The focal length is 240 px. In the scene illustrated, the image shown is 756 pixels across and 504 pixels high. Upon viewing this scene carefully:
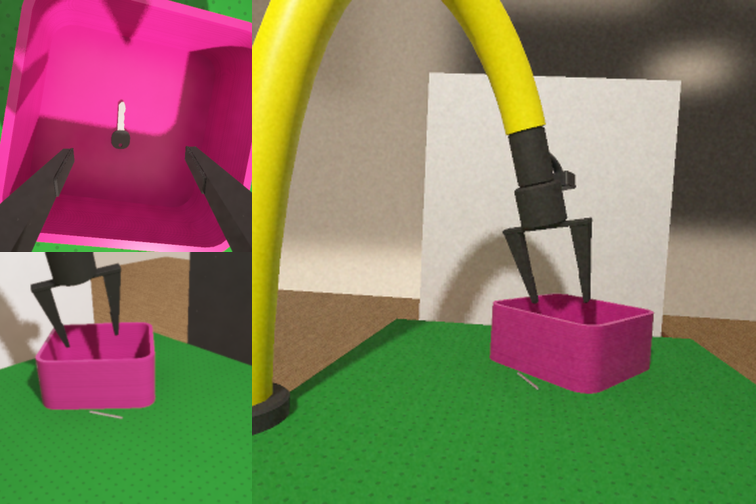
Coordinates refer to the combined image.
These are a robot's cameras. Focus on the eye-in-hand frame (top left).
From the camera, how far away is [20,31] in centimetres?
16.0

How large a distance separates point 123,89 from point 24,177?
0.127 meters

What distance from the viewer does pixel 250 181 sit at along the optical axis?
0.631 ft

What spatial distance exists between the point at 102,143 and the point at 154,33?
119 mm

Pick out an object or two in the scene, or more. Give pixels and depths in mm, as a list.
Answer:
- key (121,132): 253 mm
- bin (167,110): 262 mm

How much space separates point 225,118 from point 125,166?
111 mm

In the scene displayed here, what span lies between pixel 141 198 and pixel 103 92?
12.0cm

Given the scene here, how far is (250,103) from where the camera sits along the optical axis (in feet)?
0.656

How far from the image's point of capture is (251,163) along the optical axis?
0.191m

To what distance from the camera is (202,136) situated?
0.270 metres

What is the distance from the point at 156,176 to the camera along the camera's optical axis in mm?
265

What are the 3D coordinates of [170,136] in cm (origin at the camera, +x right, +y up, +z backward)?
(4.8, -1.1, -26.4)

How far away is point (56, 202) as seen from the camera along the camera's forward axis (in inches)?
8.92

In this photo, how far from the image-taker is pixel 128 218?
22.1cm

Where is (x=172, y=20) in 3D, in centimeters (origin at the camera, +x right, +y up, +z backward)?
(3.6, 8.2, -18.9)
